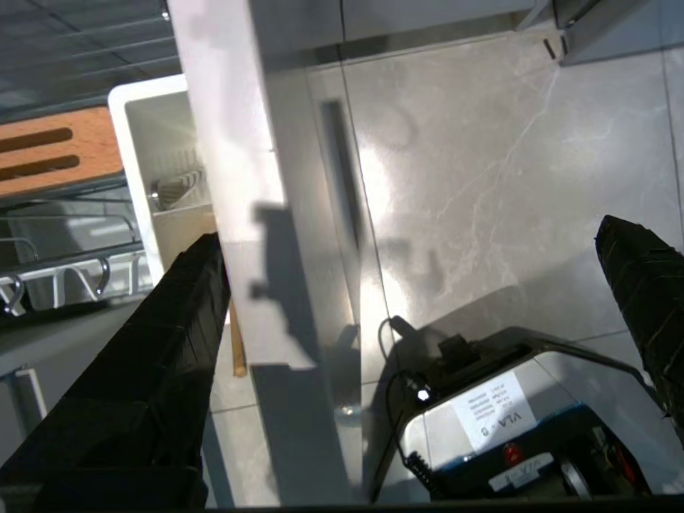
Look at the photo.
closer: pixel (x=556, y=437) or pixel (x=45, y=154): pixel (x=45, y=154)
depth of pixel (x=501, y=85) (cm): 77.8
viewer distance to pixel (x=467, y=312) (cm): 82.9
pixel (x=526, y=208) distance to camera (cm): 80.4
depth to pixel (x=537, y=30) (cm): 76.1
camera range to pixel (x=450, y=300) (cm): 82.7
